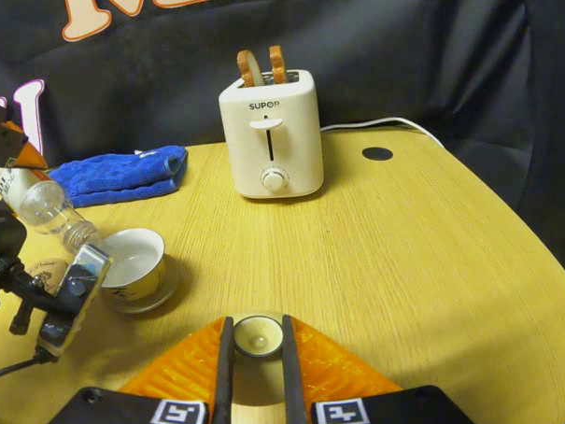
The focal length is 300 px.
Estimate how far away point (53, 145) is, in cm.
64.1
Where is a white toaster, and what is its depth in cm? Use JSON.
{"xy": [269, 112], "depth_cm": 33.0}
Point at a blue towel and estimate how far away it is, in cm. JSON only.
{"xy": [120, 177], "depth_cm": 47.0}
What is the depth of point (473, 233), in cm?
27.7
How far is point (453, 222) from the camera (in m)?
0.302
